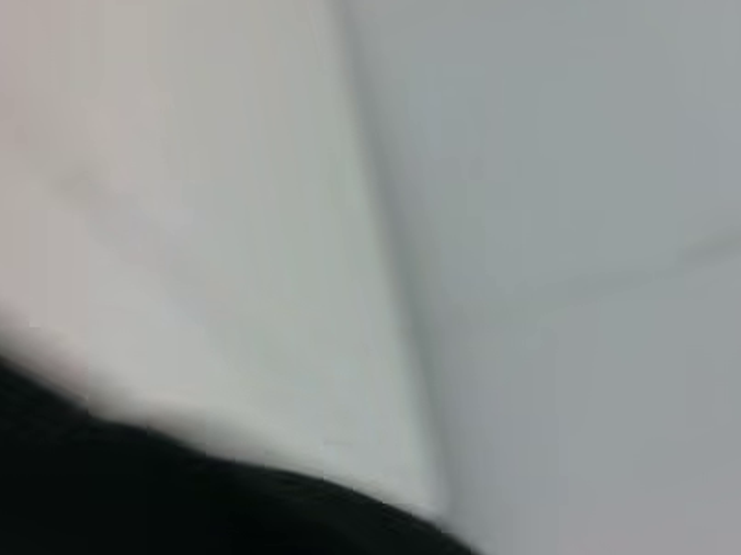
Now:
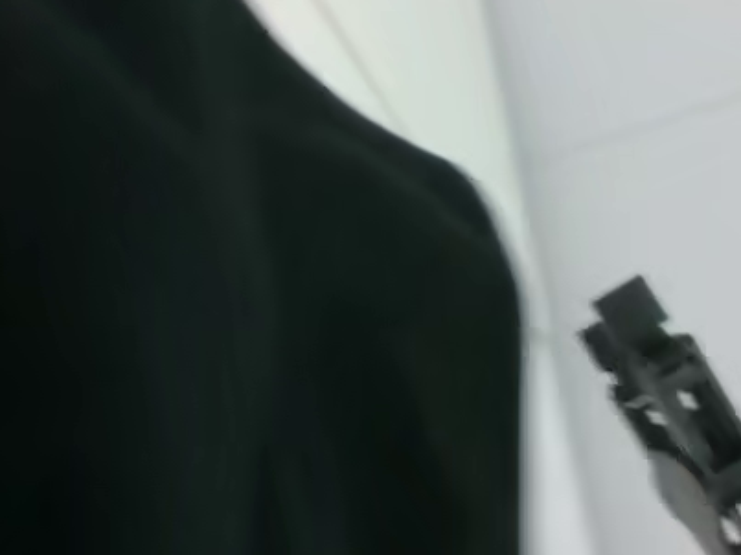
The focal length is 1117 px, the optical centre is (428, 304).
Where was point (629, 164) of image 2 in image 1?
[508, 364]
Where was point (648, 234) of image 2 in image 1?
[524, 436]
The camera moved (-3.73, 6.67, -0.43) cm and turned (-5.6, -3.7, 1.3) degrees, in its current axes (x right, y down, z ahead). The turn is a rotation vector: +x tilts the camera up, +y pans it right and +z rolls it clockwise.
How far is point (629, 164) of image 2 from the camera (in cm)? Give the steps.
Match in image 1: (508, 364)
Lens distortion: small
With the camera's turn undone = (508, 364) rotated by (5.6, 3.7, -1.3) degrees = (581, 252)
Shift in y = 252 - 164 = 88 px
Pixels from centre = 252 - 304 = -52 px
Depth = (focal length * move down - pixels from centre * move ahead) / shift = (1117 * 6.67 - (-52) * (-0.43)) / 88 = (7450.39 - 22.36) / 88 = 7428.03 / 88 = 84.4 cm
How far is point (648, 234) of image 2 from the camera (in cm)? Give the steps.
Match in image 1: (524, 436)
Lens distortion: small
With the camera's turn undone = (524, 436) rotated by (5.6, 3.7, -1.3) degrees = (598, 324)
Shift in y = 324 - 234 = 90 px
Pixels from centre = 324 - 304 = 20 px
Depth = (focal length * move down - pixels from centre * move ahead) / shift = (1117 * 6.67 - 20 * (-0.43)) / 90 = (7450.39 - (-8.6)) / 90 = 7458.99 / 90 = 82.9 cm
